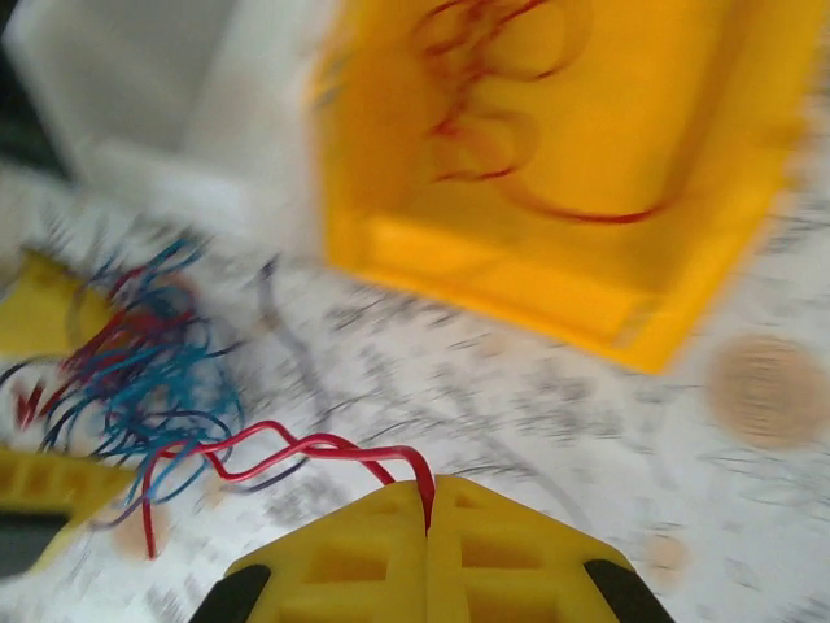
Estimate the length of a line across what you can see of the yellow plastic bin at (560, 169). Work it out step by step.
Physical size ≈ 12.0 cm
Edge pixels: (326, 186), (781, 186)
Apparent size = 781 - 326 = 455 px
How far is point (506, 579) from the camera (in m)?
0.060
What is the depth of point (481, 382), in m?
0.196
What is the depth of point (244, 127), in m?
0.238
